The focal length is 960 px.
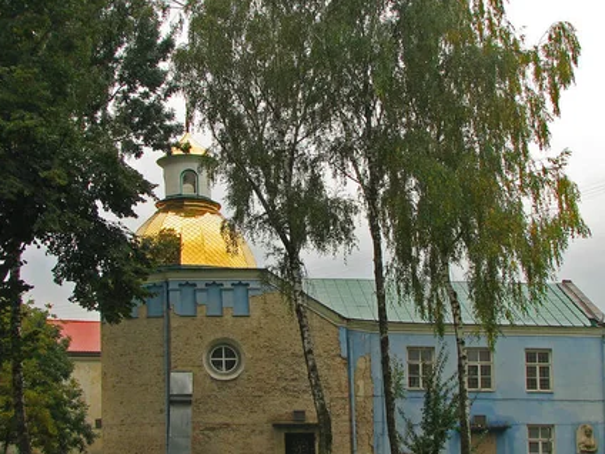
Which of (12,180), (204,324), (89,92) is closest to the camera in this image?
(12,180)

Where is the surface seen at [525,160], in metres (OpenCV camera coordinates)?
(5.30, -1.58, 22.63)

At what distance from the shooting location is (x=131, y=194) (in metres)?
21.9

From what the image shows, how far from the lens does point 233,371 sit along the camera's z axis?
3020 centimetres

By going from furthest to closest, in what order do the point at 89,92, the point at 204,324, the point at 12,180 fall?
the point at 204,324
the point at 89,92
the point at 12,180

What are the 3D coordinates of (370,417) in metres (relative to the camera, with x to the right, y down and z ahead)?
(2.22, 6.24, 31.25)

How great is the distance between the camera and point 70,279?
22.5 meters

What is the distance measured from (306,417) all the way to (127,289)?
1012cm

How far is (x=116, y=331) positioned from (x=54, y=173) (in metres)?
12.7

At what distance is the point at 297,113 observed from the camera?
74.9 feet

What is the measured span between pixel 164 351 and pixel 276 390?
3685 millimetres

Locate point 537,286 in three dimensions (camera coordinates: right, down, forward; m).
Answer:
(5.48, 1.38, 22.21)

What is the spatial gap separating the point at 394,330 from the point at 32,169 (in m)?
16.2

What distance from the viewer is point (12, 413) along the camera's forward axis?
39.1 meters

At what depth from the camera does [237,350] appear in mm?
30434

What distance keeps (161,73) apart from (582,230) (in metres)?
12.1

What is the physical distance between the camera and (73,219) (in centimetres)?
2037

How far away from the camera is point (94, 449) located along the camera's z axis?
51489mm

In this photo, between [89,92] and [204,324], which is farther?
[204,324]

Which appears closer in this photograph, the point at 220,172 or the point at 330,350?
the point at 220,172

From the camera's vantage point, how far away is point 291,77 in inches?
877

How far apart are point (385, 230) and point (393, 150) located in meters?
1.87

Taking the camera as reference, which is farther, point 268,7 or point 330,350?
point 330,350
